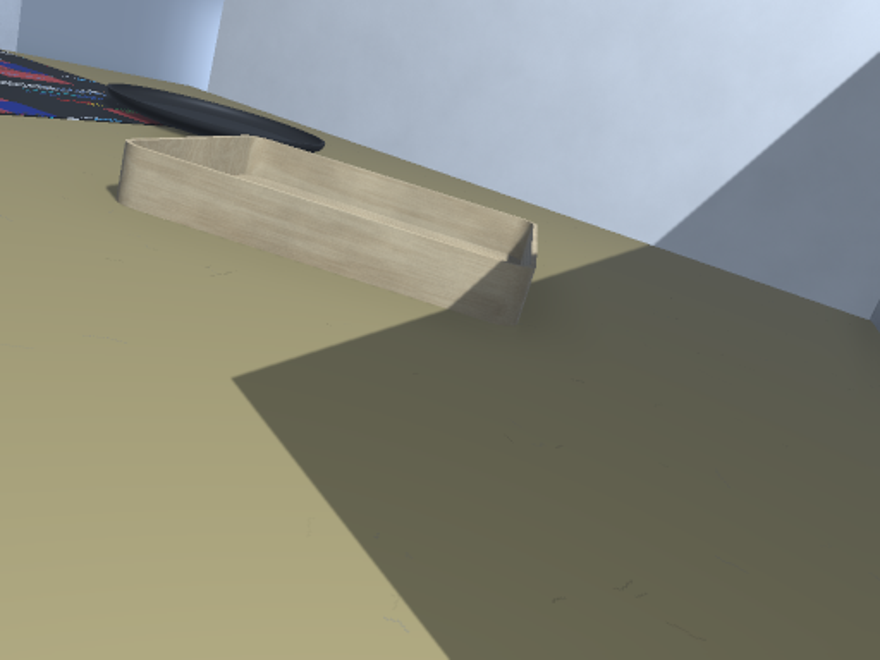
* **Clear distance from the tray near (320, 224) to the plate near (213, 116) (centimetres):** 10
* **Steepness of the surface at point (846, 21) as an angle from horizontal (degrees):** 90
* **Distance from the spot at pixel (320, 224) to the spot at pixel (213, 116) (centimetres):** 42
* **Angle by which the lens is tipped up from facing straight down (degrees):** 73
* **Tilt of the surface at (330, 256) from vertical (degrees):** 0
